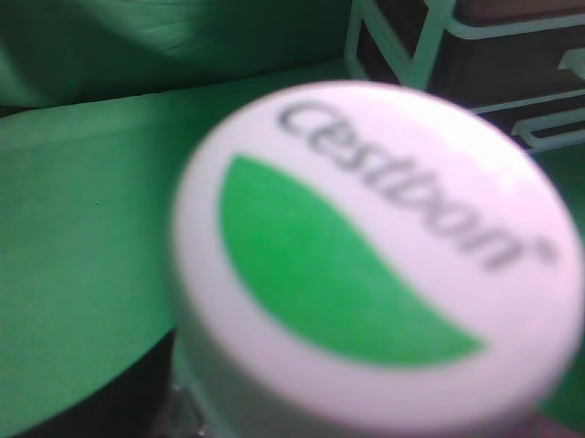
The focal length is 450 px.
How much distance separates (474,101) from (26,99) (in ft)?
1.740

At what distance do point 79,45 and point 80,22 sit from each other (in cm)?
3.1

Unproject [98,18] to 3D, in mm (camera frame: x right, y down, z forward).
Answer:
(-219, -209, 512)

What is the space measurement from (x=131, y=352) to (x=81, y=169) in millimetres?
238

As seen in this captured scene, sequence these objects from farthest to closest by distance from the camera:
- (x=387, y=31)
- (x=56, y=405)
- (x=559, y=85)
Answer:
(x=387, y=31)
(x=559, y=85)
(x=56, y=405)

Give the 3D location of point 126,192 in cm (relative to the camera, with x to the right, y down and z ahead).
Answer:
(-19.1, -1.4, 51.9)

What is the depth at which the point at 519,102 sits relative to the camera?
0.453 meters

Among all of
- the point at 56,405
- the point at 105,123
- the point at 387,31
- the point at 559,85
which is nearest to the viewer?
the point at 56,405

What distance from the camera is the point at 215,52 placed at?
59.6cm

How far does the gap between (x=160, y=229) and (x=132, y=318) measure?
101 mm

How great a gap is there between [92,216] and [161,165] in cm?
9.7

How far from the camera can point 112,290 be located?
17.64 inches

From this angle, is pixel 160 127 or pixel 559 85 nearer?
pixel 559 85

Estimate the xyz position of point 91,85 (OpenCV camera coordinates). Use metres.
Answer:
(-0.257, -0.152, 0.580)

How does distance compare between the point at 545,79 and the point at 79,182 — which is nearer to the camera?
the point at 545,79

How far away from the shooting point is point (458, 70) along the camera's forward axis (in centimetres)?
40.6

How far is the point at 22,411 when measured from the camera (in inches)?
15.04

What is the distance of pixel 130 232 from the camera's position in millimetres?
488

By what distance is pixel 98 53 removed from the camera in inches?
21.55

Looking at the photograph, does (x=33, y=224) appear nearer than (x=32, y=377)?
No

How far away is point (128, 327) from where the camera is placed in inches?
16.81

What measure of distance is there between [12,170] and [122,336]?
25.9 cm

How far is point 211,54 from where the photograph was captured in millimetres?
596
